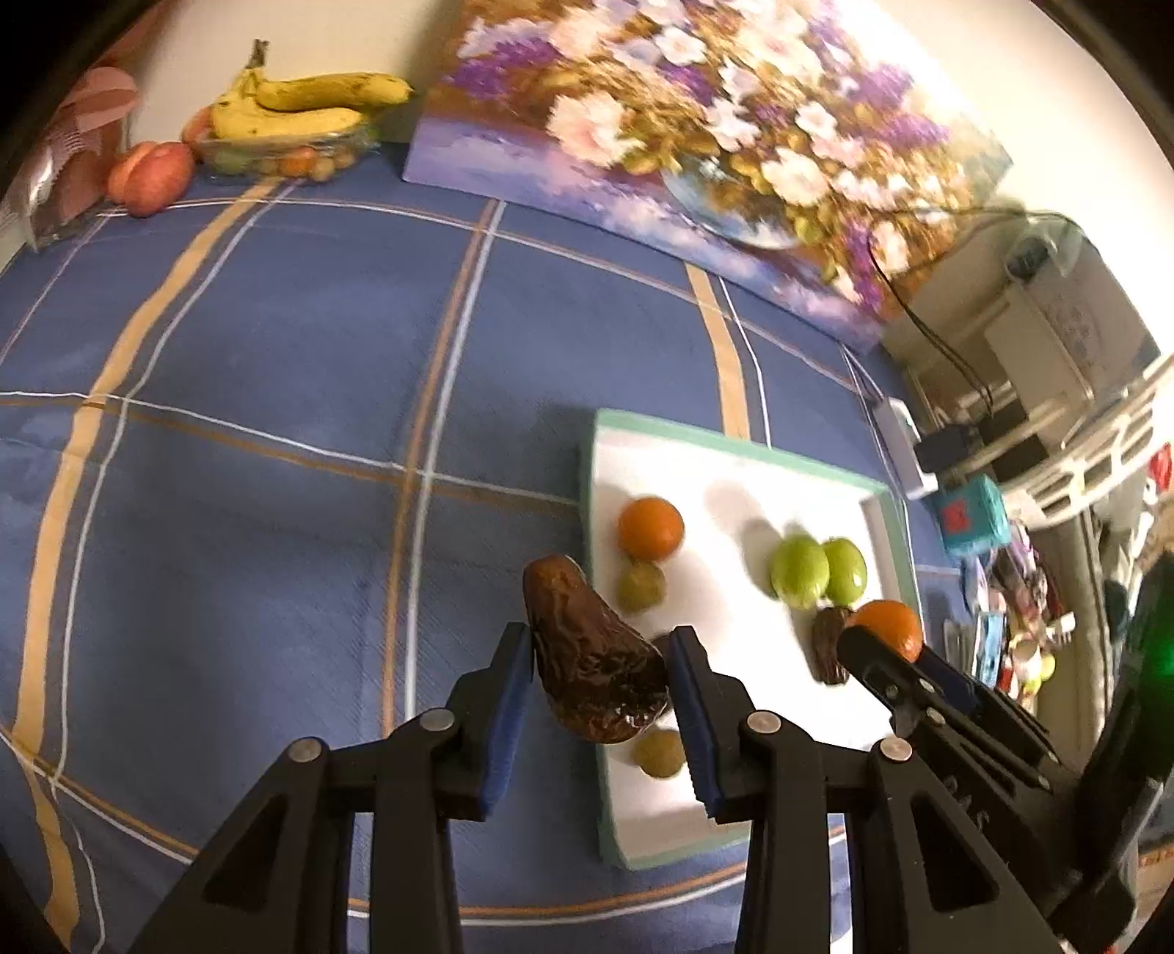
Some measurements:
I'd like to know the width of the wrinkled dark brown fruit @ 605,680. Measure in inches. Roughly 1.0 inches.
